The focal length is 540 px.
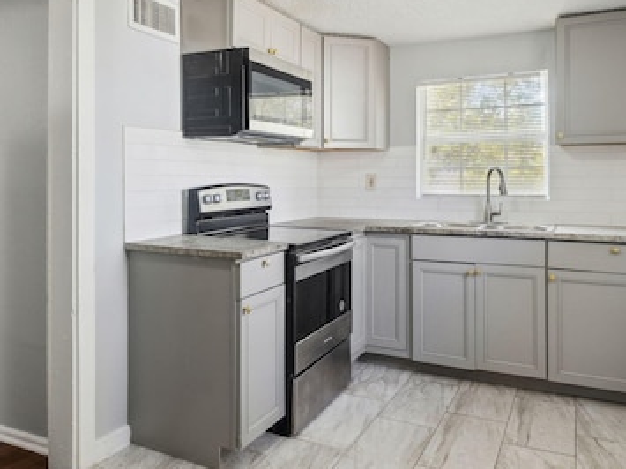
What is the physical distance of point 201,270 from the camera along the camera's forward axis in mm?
2424

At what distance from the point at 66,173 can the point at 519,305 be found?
8.45ft

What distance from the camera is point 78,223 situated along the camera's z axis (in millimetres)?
2328

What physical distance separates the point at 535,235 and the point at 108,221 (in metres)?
2.35

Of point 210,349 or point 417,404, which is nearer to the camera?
point 210,349

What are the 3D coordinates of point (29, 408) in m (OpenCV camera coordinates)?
(-1.34, 0.81, 2.62)

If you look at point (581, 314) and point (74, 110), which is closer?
point (74, 110)

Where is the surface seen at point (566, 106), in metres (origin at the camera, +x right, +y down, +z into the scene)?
(1.58, -0.80, 3.38)

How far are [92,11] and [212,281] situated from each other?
1311 mm

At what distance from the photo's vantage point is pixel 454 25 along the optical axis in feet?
11.5

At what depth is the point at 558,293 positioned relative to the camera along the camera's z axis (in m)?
3.20

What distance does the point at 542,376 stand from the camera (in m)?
3.29

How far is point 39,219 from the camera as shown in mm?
2485

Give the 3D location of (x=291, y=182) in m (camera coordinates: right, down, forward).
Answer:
(-0.17, -0.40, 4.07)

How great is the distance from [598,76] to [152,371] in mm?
3019

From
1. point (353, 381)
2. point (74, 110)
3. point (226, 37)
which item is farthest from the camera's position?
point (353, 381)

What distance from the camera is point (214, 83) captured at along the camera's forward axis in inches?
110

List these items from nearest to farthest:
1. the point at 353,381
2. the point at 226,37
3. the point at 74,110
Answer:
1. the point at 74,110
2. the point at 226,37
3. the point at 353,381

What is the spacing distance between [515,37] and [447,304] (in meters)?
1.90

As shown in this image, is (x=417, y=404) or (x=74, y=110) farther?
(x=417, y=404)

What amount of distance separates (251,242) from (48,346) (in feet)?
3.30

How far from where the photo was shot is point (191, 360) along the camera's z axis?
2.49 meters

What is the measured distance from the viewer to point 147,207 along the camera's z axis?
8.93 feet
